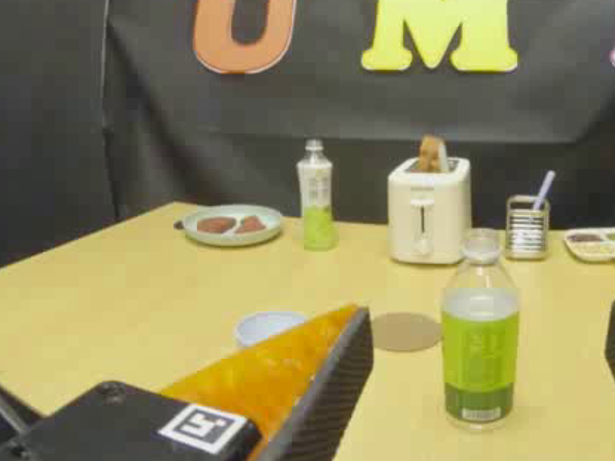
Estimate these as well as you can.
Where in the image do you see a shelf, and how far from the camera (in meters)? I can't answer that: there isn't a shelf in the photo.
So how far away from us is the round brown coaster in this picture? 0.563 m.
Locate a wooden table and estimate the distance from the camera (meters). <126, 303>, 0.644 m
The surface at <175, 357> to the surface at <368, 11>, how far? 0.926 m.
